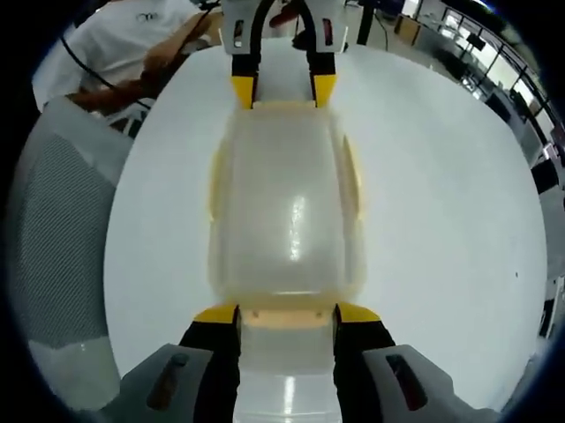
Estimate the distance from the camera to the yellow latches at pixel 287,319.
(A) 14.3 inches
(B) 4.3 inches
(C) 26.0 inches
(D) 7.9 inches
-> (B) 4.3 inches
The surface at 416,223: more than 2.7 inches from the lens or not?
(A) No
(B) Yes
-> (B) Yes
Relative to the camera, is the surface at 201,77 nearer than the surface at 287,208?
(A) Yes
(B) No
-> (B) No
